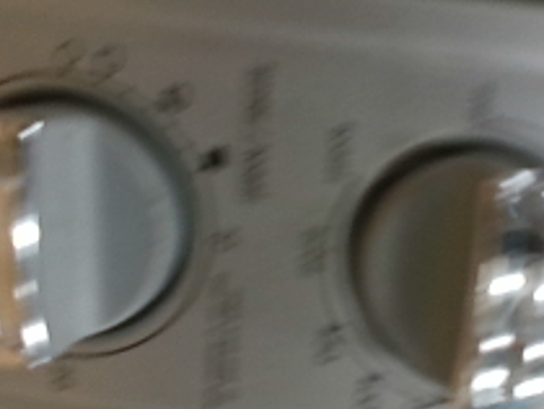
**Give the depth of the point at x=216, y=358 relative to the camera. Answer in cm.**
12.0 centimeters

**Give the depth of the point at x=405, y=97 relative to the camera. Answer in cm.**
11.2 centimeters

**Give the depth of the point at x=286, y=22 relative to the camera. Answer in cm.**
11.3 centimeters

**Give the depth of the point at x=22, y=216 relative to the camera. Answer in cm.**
10.2 centimeters

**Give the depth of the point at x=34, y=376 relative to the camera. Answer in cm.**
12.6 centimeters

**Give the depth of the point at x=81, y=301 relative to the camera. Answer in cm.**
11.3 centimeters

